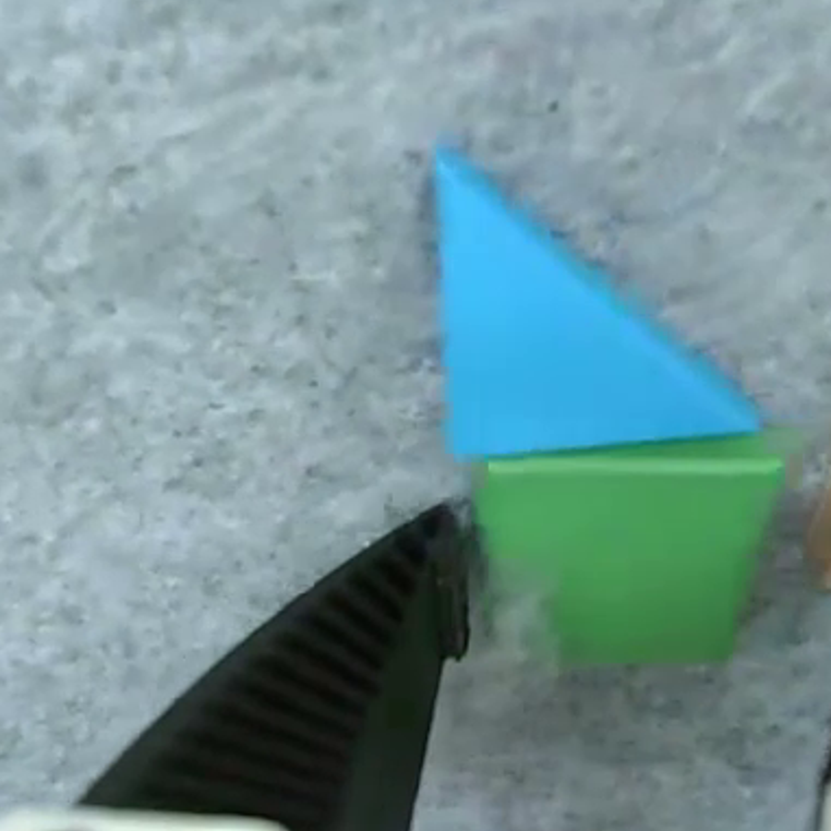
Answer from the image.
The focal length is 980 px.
<question>Does the blue triangle lie within pixel columns width / 2 to width?</question>
<answer>Yes.</answer>
<question>Which way, right or left, should the green square be pushed, as seen from the camera, to bring it to the middle of the picture?</question>
<answer>Left.</answer>
<question>If this image were displayed mirrored, would the blue triangle show up on the right or left half?</question>
<answer>Left.</answer>
<question>Because of the green square, which side of the frame is the safe lane, right or left?</question>
<answer>Left.</answer>
